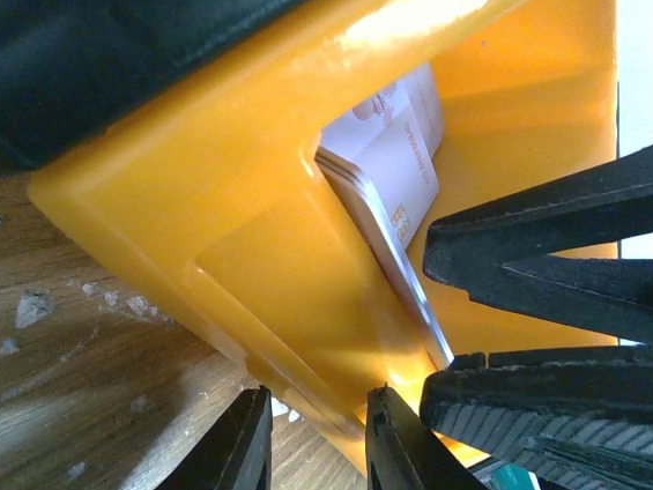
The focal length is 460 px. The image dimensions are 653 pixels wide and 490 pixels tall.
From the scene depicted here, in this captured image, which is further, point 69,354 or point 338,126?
point 338,126

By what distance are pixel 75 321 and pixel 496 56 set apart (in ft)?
0.59

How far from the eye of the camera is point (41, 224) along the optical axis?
0.07 metres

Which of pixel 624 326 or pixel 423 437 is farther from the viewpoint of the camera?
pixel 624 326

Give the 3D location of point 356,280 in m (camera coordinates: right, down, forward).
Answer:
(0.004, 0.005, 0.068)

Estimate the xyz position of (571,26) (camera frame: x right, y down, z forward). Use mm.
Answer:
(90, -80, 169)

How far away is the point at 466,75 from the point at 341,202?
15.9 centimetres

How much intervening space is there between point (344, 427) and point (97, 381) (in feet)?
0.16

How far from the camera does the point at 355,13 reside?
4.1cm

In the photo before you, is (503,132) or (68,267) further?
(503,132)

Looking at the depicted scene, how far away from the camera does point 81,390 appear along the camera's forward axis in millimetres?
77

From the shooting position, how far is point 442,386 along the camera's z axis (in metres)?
0.06

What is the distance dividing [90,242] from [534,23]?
0.18 meters

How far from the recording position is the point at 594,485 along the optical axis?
66mm

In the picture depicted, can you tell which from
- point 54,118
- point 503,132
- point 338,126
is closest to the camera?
point 54,118

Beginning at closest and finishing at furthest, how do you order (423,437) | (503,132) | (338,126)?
1. (423,437)
2. (338,126)
3. (503,132)

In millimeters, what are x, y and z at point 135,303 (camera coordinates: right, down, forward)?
(-37, 11, 87)

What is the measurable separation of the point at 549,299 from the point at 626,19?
0.57 m

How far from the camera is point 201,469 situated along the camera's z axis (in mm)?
61

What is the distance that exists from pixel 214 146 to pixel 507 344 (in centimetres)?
11.2

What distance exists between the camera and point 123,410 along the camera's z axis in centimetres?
8.4

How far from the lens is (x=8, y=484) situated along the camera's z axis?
0.221ft

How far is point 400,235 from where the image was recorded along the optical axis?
15.4cm
